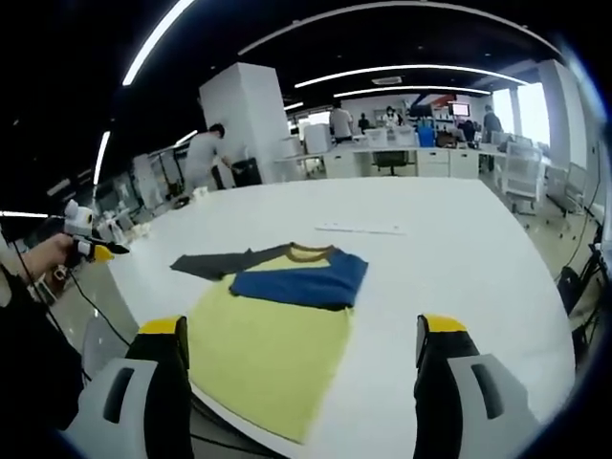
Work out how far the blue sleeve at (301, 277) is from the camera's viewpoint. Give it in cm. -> 45.0 centimetres or so.
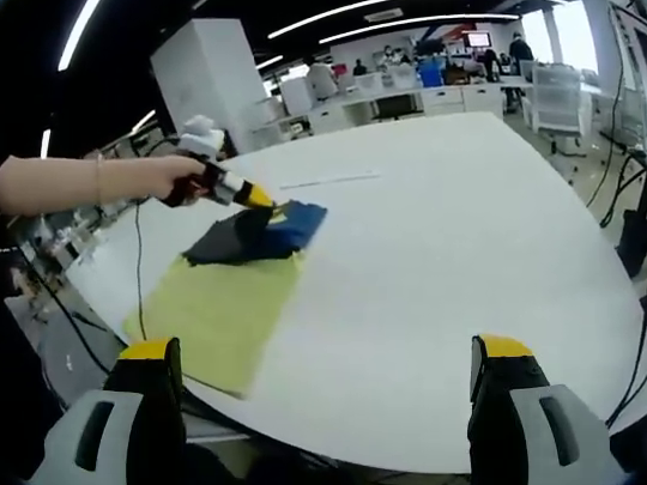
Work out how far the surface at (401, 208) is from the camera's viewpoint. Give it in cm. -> 44.7 centimetres or so.
